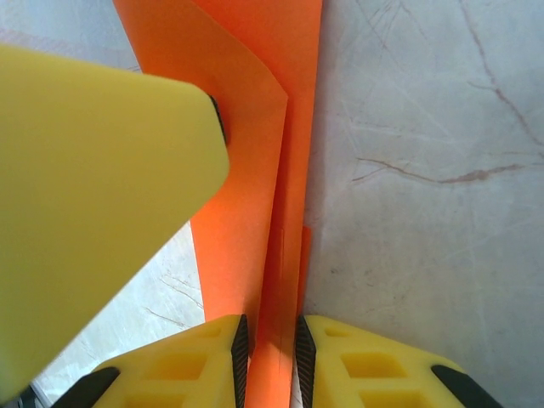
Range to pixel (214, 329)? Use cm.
Its depth is about 8.0 cm.
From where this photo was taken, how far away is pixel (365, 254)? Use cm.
Depth: 7.9 cm.
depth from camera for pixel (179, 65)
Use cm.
Estimated at 10.0 cm.
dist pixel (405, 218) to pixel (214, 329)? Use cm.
Just about 5.1 cm.
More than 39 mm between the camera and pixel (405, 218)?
yep
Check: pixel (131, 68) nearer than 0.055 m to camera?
nope
